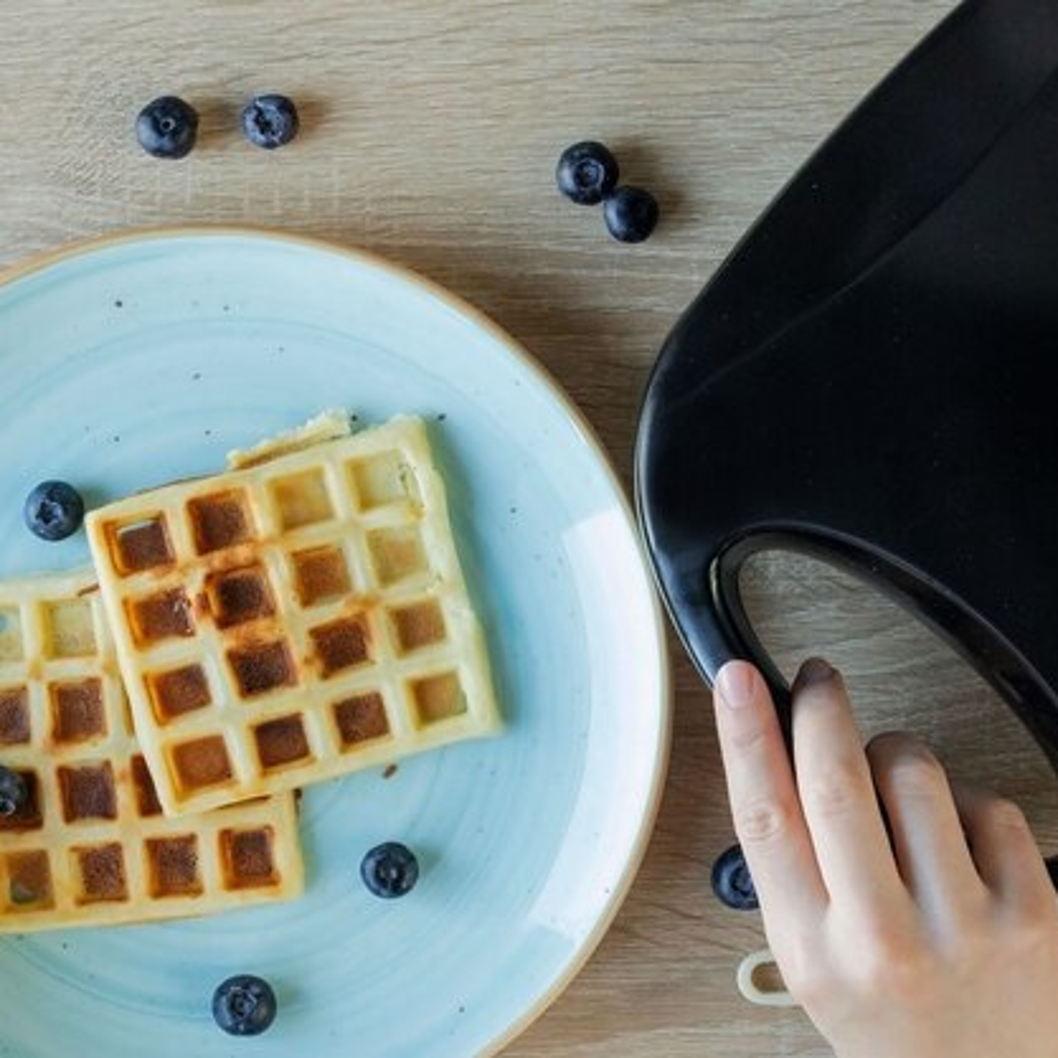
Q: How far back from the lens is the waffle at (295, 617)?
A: Approx. 30.4 inches
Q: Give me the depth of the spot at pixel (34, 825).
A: Approx. 30.7 inches
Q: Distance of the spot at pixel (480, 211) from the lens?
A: Approx. 30.9 inches
